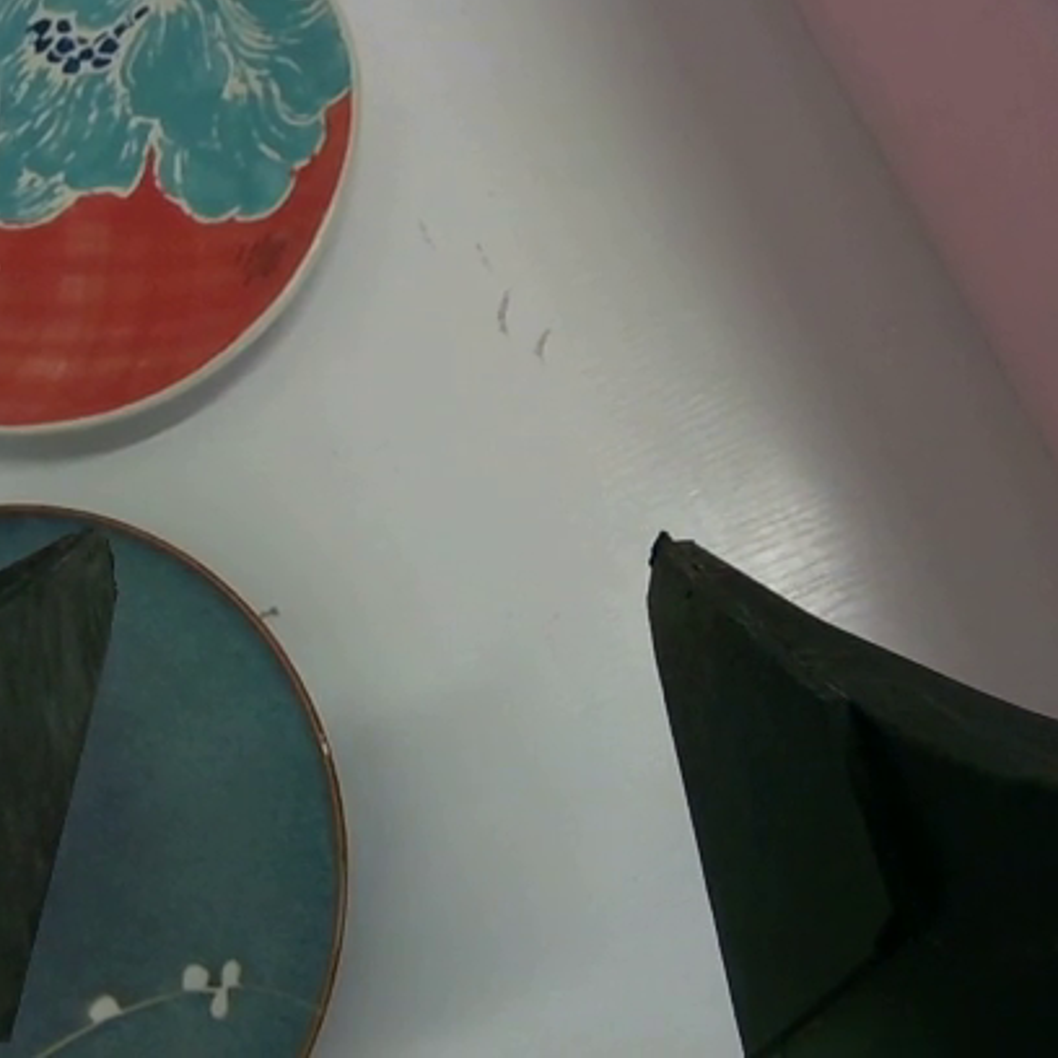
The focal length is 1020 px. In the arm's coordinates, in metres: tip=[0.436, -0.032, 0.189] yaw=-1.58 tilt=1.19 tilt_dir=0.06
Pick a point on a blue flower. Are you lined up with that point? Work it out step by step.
Blue flower: pixel (94, 22)
Going straight down, the gripper lands at: (492, 668)
Error right in the image ~ -0.139 m
Error up in the image ~ 0.234 m
Image right, in the arm's axes = (cos(yaw), sin(yaw)) = (cos(-1.58), sin(-1.58)) = (-0.009, -1.000)
Image up, in the arm's axes = (-sin(yaw), cos(yaw)) = (1.000, -0.009)
Move = error right * image right + error up * image up = -0.139 * (-0.009, -1.000) + 0.234 * (1.000, -0.009) = (0.235, 0.137) m
Target = tip + move = (0.436, -0.032) + (0.235, 0.137) = (0.671, 0.105) m
Distance to move = sqrt(0.235**2 + 0.137**2) = 0.272 m
Lined up (within 0.02 m)? 0.272 >= 0.02, so no
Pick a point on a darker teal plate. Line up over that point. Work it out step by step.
Darker teal plate: pixel (193, 921)
Going straight down, the gripper lands at: (492, 668)
Error right in the image ~ -0.089 m
Error up in the image ~ -0.072 m
Image right, in the arm's axes = (cos(yaw), sin(yaw)) = (cos(-1.58), sin(-1.58)) = (-0.009, -1.000)
Image up, in the arm's axes = (-sin(yaw), cos(yaw)) = (1.000, -0.009)
Move = error right * image right + error up * image up = -0.089 * (-0.009, -1.000) + (-0.072) * (1.000, -0.009) = (-0.071, 0.090) m
Target = tip + move = (0.436, -0.032) + (-0.071, 0.090) = (0.365, 0.058) m
Distance to move = sqrt((-0.071)**2 + 0.090**2) = 0.115 m
Lined up to begin with (within 0.02 m)? 0.115 >= 0.02, so no
